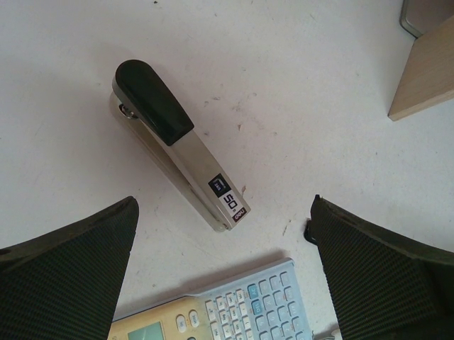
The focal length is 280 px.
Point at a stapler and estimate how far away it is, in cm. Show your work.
Position in the image: (145, 106)
Edges: (116, 70), (237, 223)
Span in the image = √((237 - 116)² + (223 - 70)²) = 195 px
Actual span ≈ 14.1 cm
Distance = focal length × actual span / span in the image = 280 × 14.1 / 195 = 20.2 cm
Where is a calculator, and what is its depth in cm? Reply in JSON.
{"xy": [256, 304], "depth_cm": 22.9}
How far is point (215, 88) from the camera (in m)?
0.273
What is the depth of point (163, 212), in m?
0.234
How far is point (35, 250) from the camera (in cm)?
8.0
